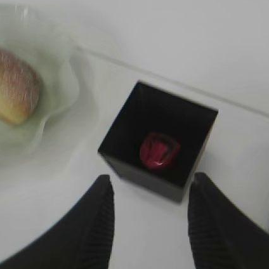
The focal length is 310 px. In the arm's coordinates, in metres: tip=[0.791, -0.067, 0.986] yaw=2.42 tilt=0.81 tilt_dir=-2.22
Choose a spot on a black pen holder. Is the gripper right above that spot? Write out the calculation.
Black pen holder: at (167, 107)
Spot straight below the gripper: (161, 220)
Error right in the picture ≈ 0.009 m
Error up in the picture ≈ 0.090 m
Picture right, in the arm's axes = (cos(yaw), sin(yaw)) = (cos(2.42), sin(2.42)) = (-0.751, 0.661)
Picture up, in the arm's axes = (-sin(yaw), cos(yaw)) = (-0.661, -0.751)
Move = error right × picture right + error up × picture up = 0.009 × (-0.751, 0.661) + 0.090 × (-0.661, -0.751) = (-0.066, -0.062) m
Target = tip + move = (0.791, -0.067) + (-0.066, -0.062) = (0.725, -0.129) m
Distance to move = √((-0.066)² + (-0.062)²) = 0.091 m
Lined up (within 0.02 m)? 0.091 ≥ 0.02, so no
